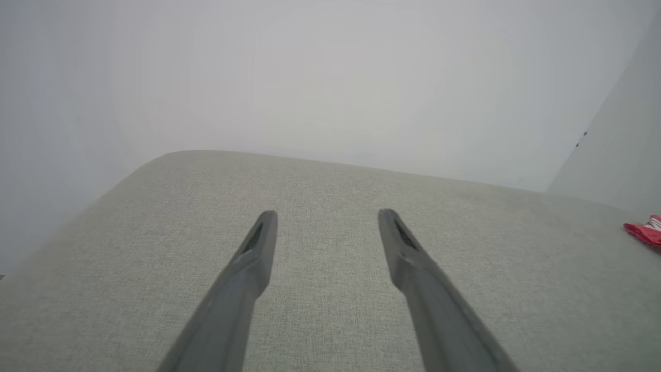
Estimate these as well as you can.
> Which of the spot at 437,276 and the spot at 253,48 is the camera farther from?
the spot at 253,48
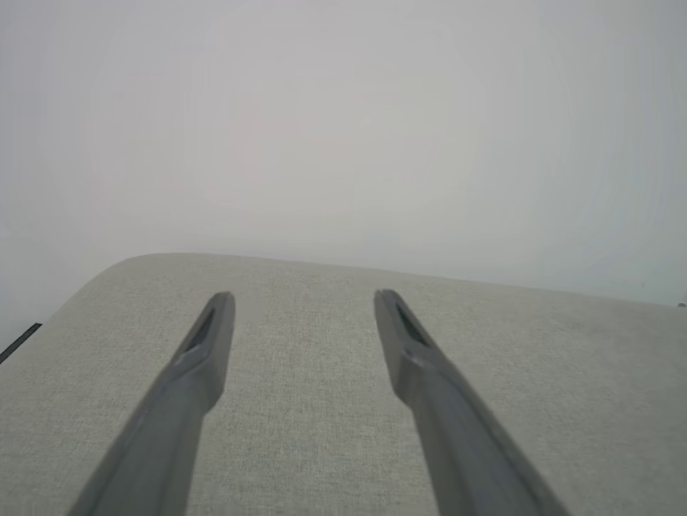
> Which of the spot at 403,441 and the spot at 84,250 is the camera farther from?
the spot at 84,250
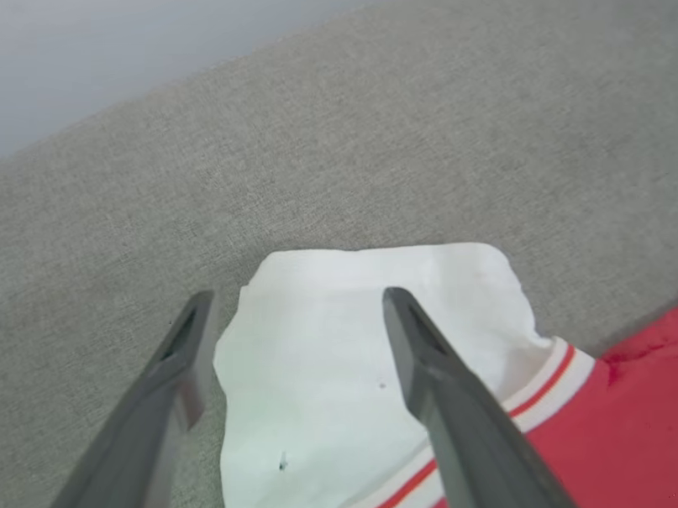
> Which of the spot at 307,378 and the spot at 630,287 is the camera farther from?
the spot at 630,287
